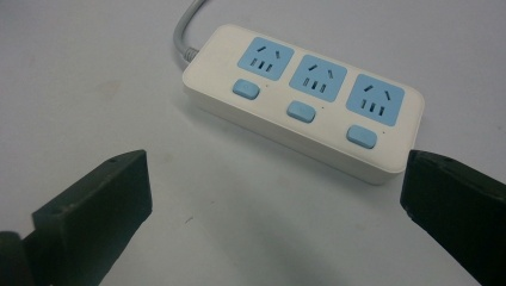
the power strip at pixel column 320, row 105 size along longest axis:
16 centimetres.
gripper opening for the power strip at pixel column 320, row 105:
7 centimetres.
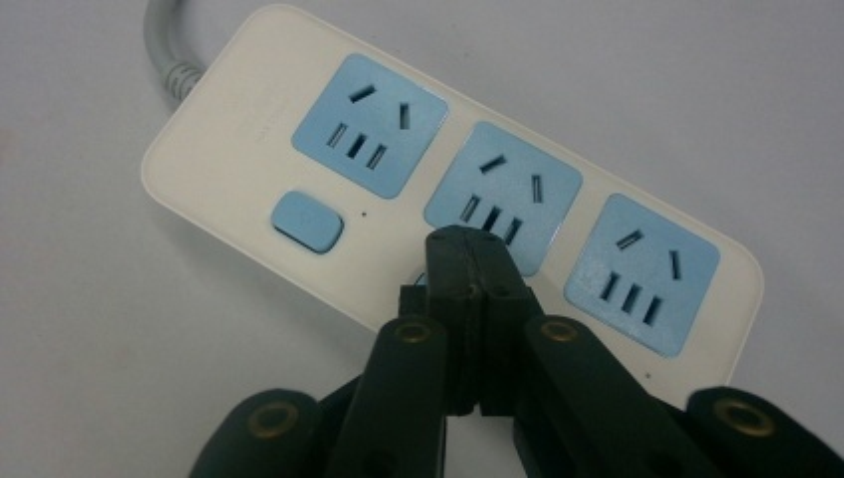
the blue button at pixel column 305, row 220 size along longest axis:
2 centimetres.
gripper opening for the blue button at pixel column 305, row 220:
1 centimetre.
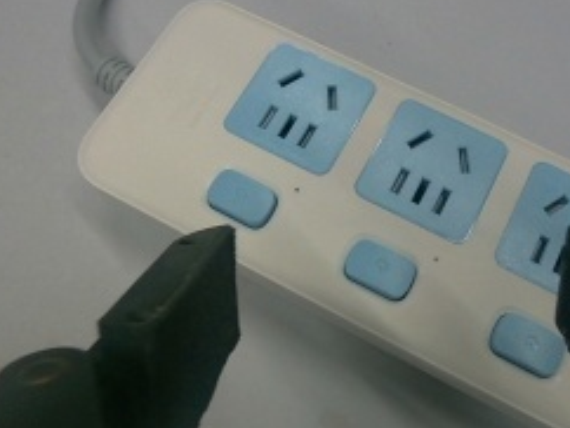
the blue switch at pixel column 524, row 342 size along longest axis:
2 centimetres.
